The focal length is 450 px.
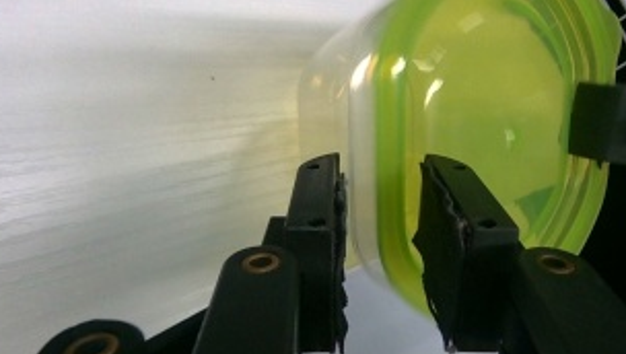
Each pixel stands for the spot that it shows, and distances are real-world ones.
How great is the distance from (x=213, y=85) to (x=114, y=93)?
7.8cm

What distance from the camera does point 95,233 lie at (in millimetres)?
297

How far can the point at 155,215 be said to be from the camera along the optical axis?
0.319m

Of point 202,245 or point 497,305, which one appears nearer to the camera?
point 497,305

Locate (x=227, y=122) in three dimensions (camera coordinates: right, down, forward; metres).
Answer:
(-0.070, -0.045, 0.375)

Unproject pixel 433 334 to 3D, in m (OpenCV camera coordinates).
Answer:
(0.111, 0.145, 0.404)

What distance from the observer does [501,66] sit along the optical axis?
16.0 centimetres

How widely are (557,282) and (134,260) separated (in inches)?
11.24

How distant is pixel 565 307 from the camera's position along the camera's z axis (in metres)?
0.059

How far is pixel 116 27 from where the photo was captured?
1.192 feet

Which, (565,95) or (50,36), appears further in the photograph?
(50,36)

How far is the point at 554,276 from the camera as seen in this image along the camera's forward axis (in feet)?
0.218

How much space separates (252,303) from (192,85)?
1.104 ft

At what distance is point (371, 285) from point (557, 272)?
0.337 metres

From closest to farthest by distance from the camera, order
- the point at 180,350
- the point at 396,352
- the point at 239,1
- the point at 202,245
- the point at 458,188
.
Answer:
the point at 180,350 → the point at 458,188 → the point at 202,245 → the point at 396,352 → the point at 239,1

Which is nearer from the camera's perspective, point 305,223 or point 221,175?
point 305,223

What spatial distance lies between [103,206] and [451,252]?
277 millimetres

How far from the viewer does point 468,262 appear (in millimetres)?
76

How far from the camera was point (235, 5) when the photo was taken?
0.430 meters

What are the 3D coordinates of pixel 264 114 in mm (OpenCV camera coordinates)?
(-42, -55, 395)

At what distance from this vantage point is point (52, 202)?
29.2 cm

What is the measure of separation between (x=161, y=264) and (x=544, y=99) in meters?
0.254

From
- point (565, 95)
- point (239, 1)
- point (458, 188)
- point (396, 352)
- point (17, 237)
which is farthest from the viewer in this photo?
point (239, 1)
